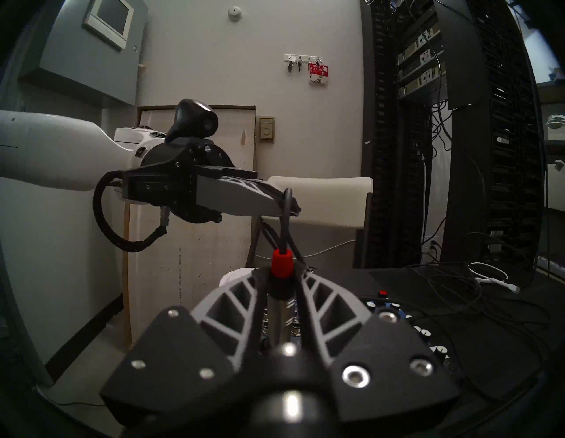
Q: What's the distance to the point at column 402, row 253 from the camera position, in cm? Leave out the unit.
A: 111.4
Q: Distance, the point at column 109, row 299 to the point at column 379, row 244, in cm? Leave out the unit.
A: 159.9
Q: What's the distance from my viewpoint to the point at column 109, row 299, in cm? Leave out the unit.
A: 113.4
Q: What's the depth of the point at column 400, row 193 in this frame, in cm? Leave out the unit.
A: 106.3
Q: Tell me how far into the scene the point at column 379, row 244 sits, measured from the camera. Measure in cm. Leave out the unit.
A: 111.9
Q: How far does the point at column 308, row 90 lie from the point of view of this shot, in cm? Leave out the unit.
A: 110.8
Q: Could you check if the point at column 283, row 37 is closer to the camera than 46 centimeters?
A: no
